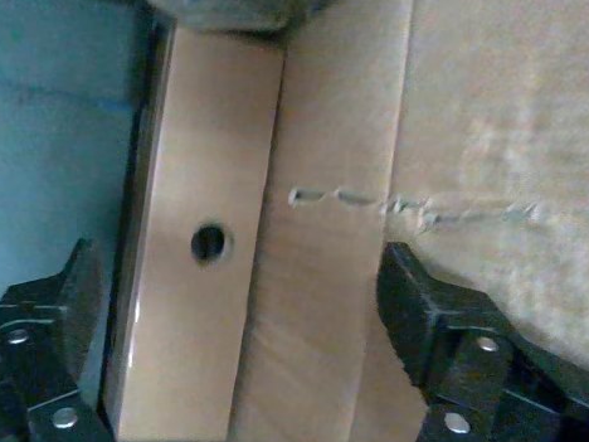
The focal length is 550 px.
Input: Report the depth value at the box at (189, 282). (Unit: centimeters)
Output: 21.6 centimetres
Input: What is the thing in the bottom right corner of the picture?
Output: It's a black gripper finger fastened with silver screws.
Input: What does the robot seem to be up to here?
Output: It seems to be moving its open gripper towards a brown, cardboard-like strip with a hole in it, perhaps to grasp it.
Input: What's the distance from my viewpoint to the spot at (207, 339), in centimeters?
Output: 22.1 centimetres
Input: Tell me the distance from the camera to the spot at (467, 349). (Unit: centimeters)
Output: 11.1 centimetres
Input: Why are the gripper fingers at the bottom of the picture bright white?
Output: They aren't white; the gripper fingers are black with silver screws.
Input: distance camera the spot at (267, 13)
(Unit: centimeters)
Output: 19.9 centimetres
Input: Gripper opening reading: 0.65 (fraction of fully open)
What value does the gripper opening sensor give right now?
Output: 0.65 of fully open
